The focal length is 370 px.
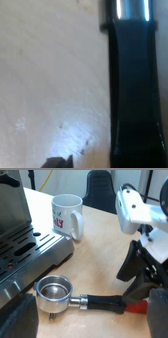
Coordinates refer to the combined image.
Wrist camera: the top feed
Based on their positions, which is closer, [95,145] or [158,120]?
[158,120]

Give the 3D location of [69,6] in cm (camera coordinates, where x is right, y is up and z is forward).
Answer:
(-0.7, 4.0, 19.2)

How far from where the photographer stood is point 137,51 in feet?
0.501

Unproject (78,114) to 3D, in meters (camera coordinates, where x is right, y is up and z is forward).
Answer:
(-0.003, -0.016, 0.186)

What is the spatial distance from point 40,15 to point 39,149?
0.068 m

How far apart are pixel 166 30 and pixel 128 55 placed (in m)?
0.046

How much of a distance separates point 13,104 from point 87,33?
0.170 ft

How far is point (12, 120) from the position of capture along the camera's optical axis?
0.616ft

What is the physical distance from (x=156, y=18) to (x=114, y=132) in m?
0.069

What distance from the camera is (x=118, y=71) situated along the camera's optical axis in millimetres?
154

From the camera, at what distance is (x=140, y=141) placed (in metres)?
0.153

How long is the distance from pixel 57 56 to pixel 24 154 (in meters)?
0.051

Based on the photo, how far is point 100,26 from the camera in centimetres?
16.0

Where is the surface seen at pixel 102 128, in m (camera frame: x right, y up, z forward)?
(0.009, -0.023, 0.185)

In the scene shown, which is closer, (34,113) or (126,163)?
(126,163)

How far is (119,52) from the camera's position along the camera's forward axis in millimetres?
153

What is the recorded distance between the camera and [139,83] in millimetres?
154

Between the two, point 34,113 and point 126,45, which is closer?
point 126,45

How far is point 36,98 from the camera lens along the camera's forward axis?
0.188m

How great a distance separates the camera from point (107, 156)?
18.3 centimetres
